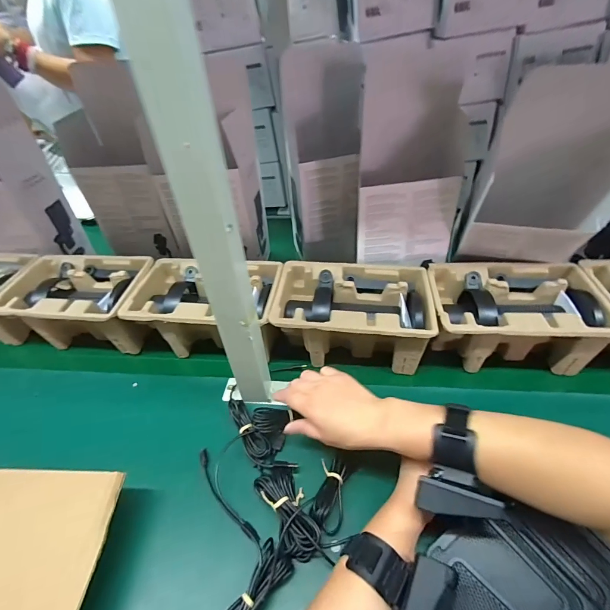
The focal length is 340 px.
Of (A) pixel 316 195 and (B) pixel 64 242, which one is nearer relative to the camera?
(A) pixel 316 195

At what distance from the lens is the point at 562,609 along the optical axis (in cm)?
29.8

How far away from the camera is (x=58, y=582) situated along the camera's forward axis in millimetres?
423

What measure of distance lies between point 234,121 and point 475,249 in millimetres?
434

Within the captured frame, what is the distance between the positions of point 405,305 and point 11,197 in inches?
27.17

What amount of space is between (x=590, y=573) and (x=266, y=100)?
0.892m

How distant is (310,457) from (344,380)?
0.111 m

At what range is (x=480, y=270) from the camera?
53.8cm

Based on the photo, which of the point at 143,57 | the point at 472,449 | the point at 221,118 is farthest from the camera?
the point at 221,118

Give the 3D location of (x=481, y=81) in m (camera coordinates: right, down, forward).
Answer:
(0.353, -0.447, 0.688)

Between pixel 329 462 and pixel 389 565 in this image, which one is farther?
pixel 329 462

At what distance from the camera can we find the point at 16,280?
0.582m

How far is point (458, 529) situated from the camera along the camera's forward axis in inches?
14.04

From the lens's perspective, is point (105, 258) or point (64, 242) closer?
point (105, 258)

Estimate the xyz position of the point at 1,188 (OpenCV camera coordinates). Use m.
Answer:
(-0.514, -0.197, 0.581)

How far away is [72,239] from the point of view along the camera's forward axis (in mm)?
724

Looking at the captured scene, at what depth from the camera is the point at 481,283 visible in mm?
522

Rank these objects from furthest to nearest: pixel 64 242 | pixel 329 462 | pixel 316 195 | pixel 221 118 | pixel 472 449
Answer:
1. pixel 64 242
2. pixel 316 195
3. pixel 221 118
4. pixel 329 462
5. pixel 472 449

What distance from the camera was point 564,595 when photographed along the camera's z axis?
302mm

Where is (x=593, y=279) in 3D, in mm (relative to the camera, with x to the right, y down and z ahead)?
(414, -36, 492)

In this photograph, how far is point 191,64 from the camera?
23.2 centimetres

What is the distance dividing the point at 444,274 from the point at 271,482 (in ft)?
1.273

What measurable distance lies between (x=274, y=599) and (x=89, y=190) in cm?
68.6
